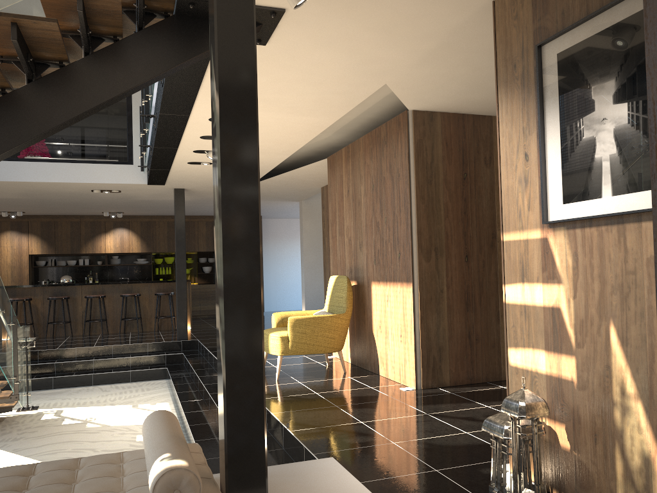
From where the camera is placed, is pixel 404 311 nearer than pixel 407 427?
No

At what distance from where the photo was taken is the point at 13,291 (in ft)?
36.2

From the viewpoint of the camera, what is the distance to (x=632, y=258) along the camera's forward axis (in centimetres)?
240

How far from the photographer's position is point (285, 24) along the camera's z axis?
11.5ft

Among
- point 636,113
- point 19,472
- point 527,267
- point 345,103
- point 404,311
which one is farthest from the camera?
point 404,311

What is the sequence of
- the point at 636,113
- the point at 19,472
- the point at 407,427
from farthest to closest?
1. the point at 407,427
2. the point at 19,472
3. the point at 636,113

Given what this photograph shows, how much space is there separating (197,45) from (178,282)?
23.7ft

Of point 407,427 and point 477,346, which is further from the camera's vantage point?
point 477,346

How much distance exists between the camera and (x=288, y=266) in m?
16.7

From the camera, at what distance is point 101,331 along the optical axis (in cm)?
1151

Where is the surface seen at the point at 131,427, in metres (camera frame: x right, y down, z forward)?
(-2.22, 1.96, 6.41)

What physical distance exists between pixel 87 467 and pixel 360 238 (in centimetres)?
447

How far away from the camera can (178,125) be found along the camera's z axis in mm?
5773

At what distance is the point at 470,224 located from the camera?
18.6ft

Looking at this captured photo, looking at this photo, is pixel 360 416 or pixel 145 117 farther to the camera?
pixel 145 117

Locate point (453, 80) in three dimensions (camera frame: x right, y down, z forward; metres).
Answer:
(1.02, -1.43, 4.67)

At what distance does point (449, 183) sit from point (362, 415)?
7.96ft

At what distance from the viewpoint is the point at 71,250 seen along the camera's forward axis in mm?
14026

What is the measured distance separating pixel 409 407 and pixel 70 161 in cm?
721

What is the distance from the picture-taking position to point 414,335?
5446mm

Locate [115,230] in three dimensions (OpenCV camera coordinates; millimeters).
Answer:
(-5389, -594, 14370)

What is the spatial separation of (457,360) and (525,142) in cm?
303

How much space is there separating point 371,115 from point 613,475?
5153 mm
